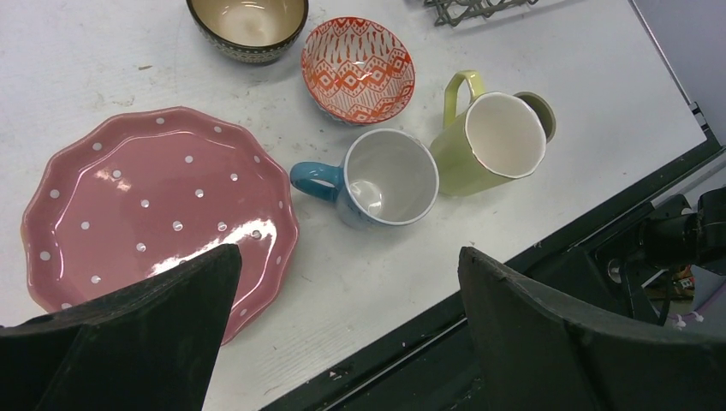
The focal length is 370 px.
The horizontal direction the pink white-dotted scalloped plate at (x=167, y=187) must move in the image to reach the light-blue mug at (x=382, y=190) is right.
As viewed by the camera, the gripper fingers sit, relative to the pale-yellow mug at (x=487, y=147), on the left.
